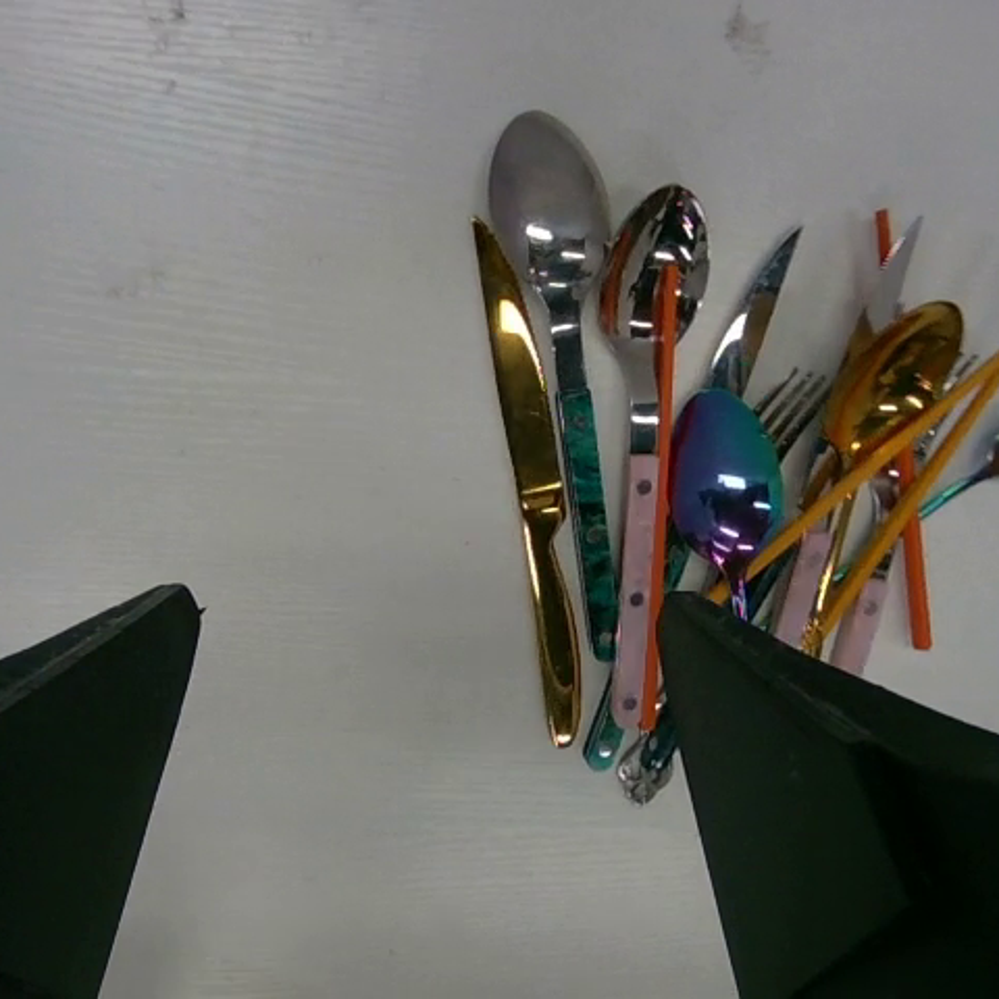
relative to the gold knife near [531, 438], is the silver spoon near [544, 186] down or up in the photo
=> up
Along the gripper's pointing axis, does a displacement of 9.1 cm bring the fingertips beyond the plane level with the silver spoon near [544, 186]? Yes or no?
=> no
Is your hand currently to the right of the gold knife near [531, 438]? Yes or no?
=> no
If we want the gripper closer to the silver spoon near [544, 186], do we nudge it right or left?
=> right
